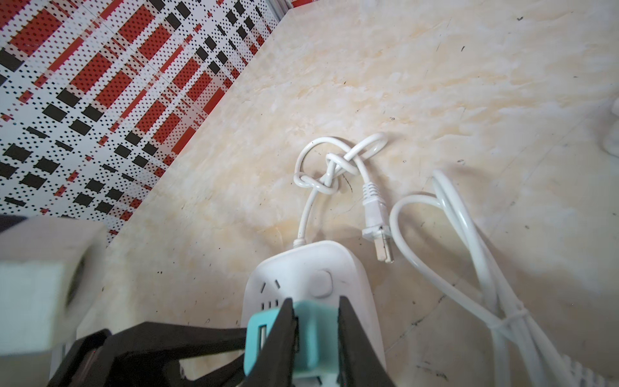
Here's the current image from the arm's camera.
Depth comparison between pixel (x=424, y=17) and pixel (x=350, y=297): which is farther?
Answer:
Pixel (x=424, y=17)
Pixel (x=60, y=90) is how far from the camera? [centimetres] Round it. Write numbers in words.
Answer:
Thirty-six centimetres
i need the depth for pixel (x=218, y=38)
[centimetres] Round it. Write numbers in words.
Answer:
Fifty centimetres
Is pixel (x=511, y=34) farther from the camera than pixel (x=180, y=64), or is it the other way around?
Answer:
Pixel (x=180, y=64)
